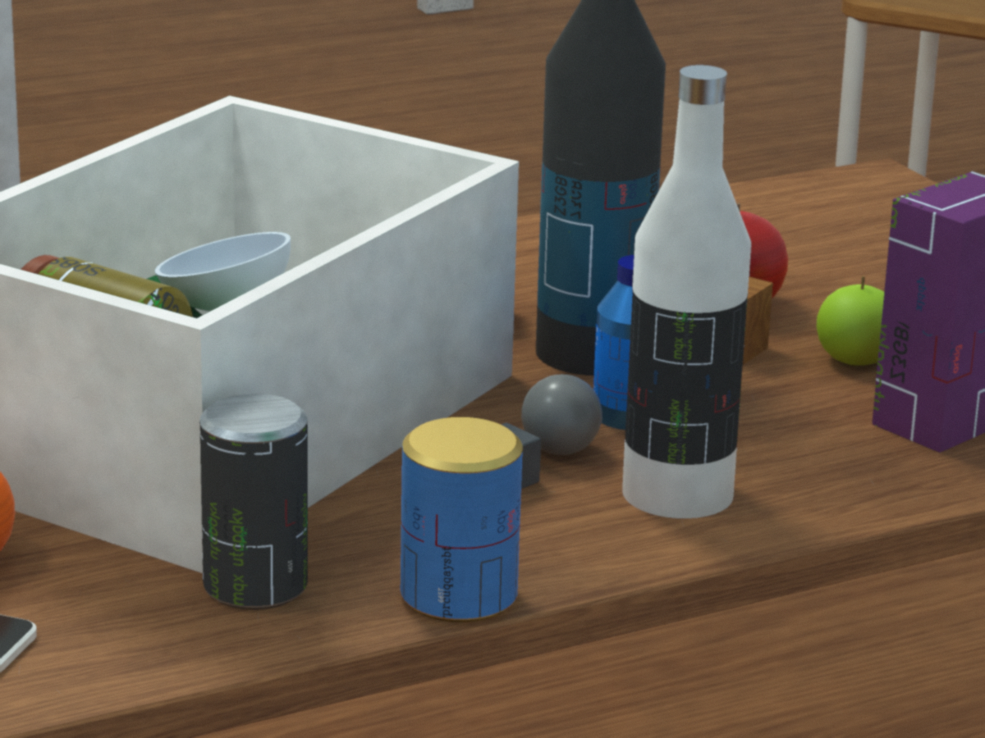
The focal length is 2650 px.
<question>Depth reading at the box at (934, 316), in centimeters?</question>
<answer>roughly 186 cm</answer>
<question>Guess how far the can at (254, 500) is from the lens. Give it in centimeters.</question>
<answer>roughly 162 cm</answer>
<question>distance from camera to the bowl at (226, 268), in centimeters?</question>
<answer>roughly 180 cm</answer>
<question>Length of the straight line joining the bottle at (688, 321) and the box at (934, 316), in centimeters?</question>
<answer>roughly 23 cm</answer>
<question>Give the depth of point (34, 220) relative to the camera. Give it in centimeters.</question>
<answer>roughly 186 cm</answer>
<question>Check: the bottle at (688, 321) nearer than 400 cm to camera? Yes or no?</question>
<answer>yes</answer>
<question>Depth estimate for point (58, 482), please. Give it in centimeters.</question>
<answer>roughly 174 cm</answer>
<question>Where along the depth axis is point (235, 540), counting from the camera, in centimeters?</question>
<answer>roughly 163 cm</answer>
